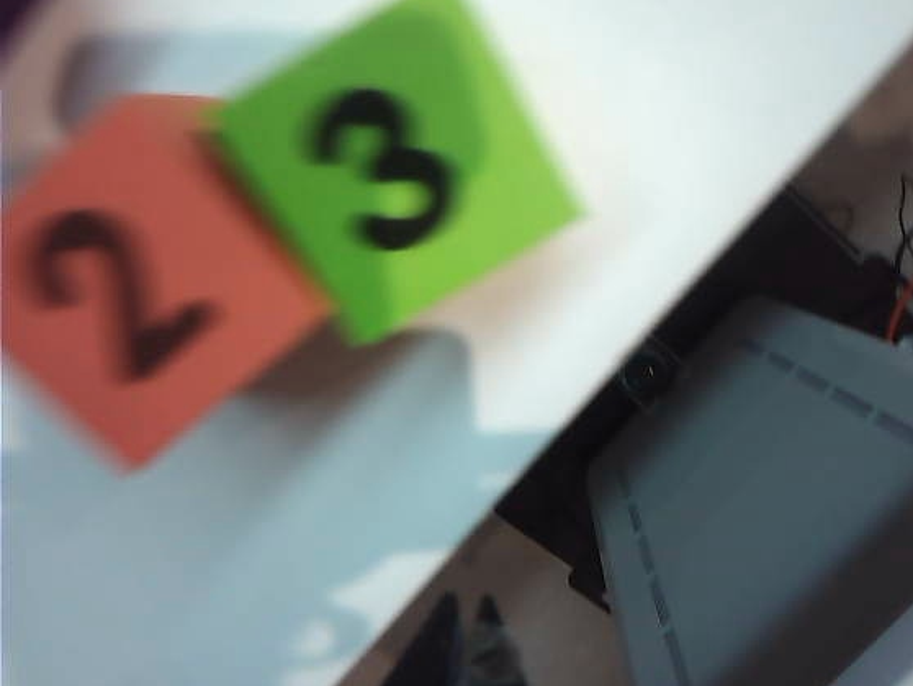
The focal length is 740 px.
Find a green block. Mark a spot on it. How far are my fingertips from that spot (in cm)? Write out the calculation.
Where the fingertips would meet: at (464, 625), depth: about 9.5 cm
Green block: at (390, 153), depth: about 13.1 cm
Forward = object depth - fingertip depth = 13.1 - 9.5 = 3.6 cm
Right of the fingertips: about -1.7 cm
Down from the fingertips: about -6.9 cm
Total distance = sqrt(forward^2 + right^2 + down^2) = sqrt(3.6^2 + (-1.7)^2 + (-6.9)^2) = 8.0 cm
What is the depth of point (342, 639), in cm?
21.5
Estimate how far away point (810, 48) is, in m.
0.185
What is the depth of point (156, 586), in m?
0.203
